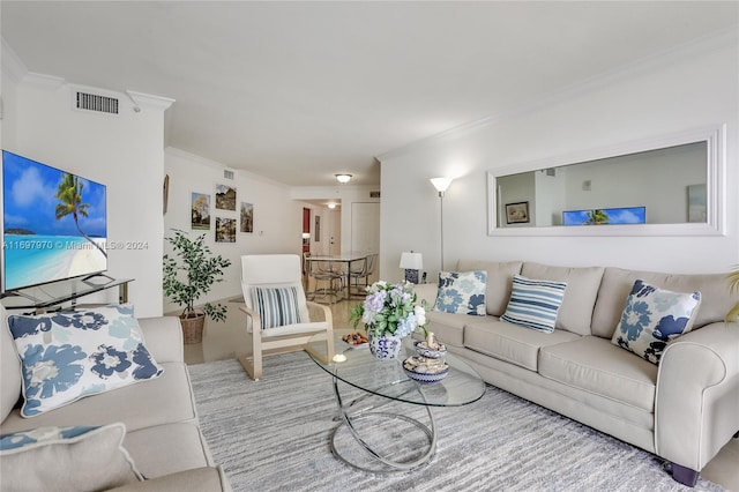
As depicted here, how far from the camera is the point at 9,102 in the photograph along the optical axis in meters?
2.73

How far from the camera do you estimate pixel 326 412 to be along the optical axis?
230cm

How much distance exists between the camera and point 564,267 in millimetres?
2932

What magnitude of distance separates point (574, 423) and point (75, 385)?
2610 mm

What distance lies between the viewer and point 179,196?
557 centimetres

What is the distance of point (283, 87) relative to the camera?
3076mm

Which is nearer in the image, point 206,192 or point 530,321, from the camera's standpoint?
point 530,321

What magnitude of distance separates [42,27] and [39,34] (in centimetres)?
11

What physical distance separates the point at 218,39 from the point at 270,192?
581 cm

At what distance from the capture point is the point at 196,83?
3.01 meters

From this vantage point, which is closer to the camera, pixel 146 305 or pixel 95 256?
pixel 95 256

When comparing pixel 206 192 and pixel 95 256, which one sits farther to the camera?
pixel 206 192

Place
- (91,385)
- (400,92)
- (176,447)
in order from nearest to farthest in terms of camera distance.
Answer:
(176,447), (91,385), (400,92)

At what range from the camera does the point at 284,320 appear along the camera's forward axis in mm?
3238

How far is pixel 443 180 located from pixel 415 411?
2704 millimetres

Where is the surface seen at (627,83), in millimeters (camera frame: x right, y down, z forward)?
(1989, -1251, 2725)

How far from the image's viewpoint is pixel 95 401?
140cm

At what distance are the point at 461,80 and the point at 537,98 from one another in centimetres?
85

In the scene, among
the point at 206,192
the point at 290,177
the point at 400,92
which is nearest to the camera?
the point at 400,92

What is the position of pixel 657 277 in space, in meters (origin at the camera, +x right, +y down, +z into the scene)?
(1.91, 0.21, 2.34)

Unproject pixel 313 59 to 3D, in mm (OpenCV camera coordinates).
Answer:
(-410, -1366, 2590)

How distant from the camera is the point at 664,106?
2541mm

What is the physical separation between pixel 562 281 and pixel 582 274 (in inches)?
5.7
